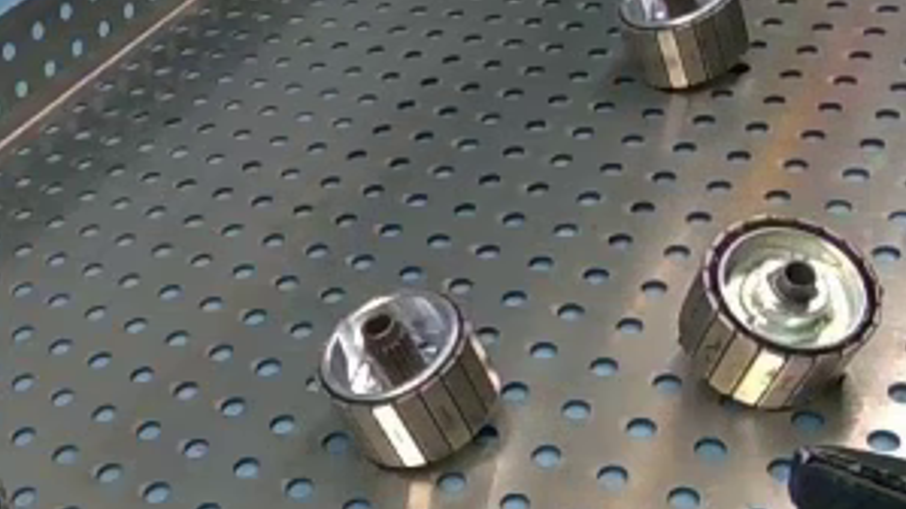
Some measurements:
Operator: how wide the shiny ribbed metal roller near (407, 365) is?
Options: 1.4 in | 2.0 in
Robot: 1.4 in
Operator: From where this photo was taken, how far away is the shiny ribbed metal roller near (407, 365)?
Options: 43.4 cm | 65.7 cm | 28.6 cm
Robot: 28.6 cm
